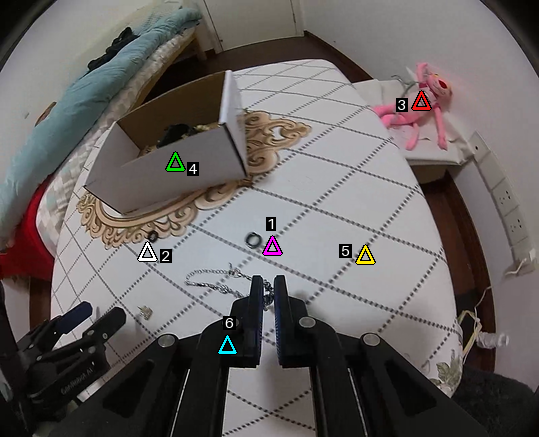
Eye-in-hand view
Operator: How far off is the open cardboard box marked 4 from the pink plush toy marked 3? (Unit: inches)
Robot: 28.2 in
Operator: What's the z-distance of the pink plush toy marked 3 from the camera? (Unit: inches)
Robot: 16.9 in
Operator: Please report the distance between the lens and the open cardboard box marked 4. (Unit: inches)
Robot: 6.4 in
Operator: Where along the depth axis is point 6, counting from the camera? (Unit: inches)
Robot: 2.5 in
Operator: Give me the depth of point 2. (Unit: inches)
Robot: 7.5 in
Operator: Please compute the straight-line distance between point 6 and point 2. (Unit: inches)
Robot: 6.6 in
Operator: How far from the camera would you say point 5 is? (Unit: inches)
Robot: 6.0 in
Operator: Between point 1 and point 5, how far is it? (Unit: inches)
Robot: 3.0 in
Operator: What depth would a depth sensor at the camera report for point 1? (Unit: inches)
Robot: 6.7 in
